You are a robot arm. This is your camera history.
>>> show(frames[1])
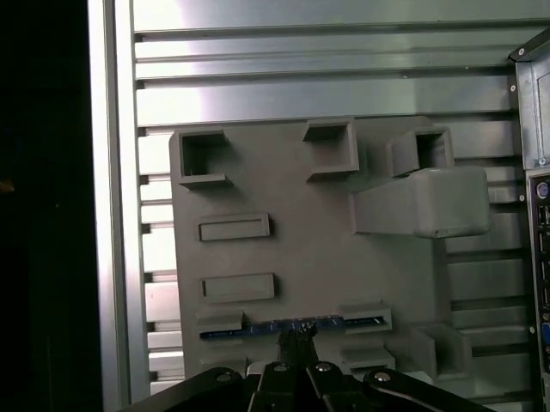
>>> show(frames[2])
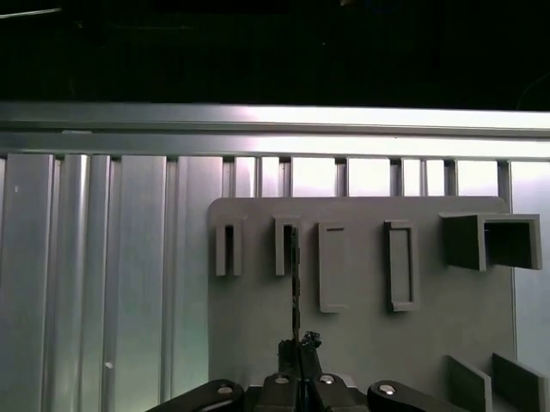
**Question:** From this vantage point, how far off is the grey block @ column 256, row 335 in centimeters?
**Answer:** 22.8

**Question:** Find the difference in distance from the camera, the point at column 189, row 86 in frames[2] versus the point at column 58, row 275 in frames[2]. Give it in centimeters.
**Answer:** 79.0

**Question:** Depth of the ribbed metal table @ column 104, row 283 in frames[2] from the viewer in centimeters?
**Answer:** 23.2

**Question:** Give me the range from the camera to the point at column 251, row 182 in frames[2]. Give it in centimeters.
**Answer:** 23.9

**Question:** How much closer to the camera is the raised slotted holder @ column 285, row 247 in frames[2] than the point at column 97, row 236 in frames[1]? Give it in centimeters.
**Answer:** 4.9

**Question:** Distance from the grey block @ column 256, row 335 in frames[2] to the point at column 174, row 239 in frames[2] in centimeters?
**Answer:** 8.6

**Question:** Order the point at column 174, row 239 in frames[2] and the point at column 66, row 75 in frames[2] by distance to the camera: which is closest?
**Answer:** point at column 174, row 239 in frames[2]

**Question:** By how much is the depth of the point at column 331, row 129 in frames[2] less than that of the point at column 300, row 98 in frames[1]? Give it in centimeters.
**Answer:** 4.0

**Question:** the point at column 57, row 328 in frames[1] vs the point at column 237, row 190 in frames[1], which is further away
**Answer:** point at column 57, row 328 in frames[1]

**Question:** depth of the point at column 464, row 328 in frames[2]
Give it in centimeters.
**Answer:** 23.1

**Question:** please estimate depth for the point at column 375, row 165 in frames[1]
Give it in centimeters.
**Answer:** 27.8

